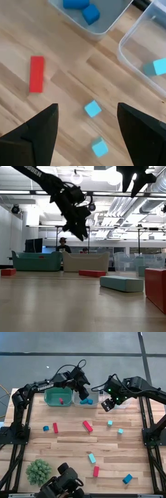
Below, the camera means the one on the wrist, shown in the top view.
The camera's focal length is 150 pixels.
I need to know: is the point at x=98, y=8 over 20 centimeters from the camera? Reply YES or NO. YES
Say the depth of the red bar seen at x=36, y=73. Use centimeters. Somewhere near 37.0 centimeters.
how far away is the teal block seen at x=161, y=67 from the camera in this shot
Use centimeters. Roughly 32.0 centimeters from the viewpoint.
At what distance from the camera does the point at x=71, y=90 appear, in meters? Close to 0.381 meters.
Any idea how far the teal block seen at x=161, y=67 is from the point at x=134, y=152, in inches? Around 11.1 inches.
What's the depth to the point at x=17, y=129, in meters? 0.067 meters, roughly.
